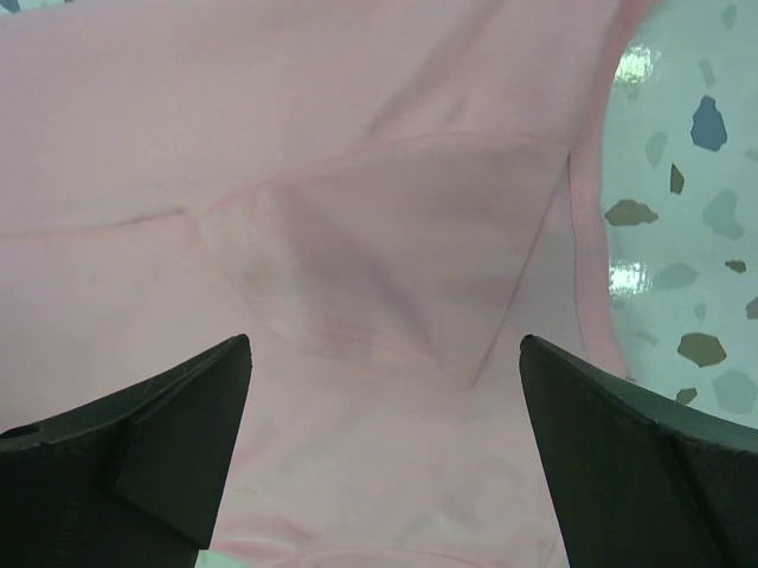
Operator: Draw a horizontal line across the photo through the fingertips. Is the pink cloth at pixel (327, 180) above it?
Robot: yes
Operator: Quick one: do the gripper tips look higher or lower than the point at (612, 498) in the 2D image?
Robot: higher
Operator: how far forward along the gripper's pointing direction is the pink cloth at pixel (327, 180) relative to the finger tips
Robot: 105 mm
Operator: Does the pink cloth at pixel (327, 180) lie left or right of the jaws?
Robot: left
